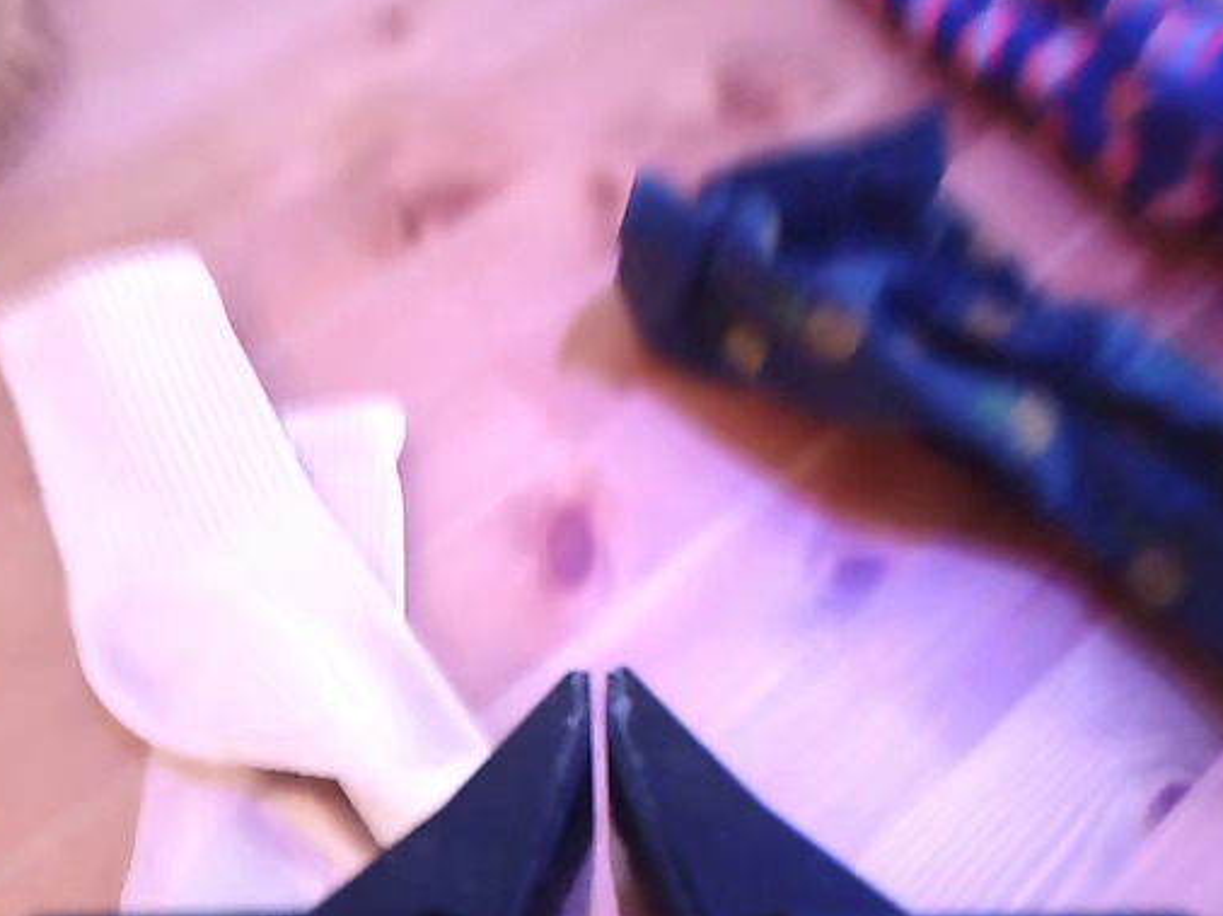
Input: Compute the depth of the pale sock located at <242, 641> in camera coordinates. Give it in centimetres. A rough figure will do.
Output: 28 cm or so.
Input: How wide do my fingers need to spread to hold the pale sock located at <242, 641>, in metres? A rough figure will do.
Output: Around 0.07 m, I'd say.
